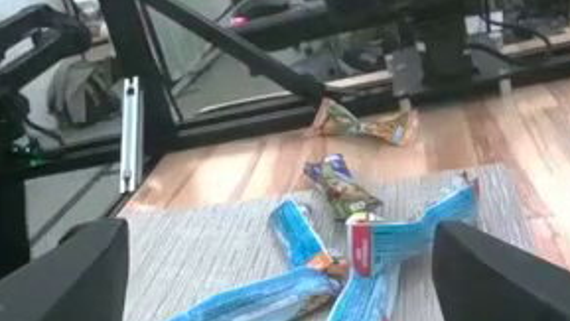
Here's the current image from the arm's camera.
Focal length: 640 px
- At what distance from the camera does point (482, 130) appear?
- 63.5cm
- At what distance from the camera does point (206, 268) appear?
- 51.2cm
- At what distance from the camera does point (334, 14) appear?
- 59.1cm
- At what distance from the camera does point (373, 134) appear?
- 69.1cm
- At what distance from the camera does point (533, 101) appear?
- 67.2cm
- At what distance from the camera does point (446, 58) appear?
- 72.4cm
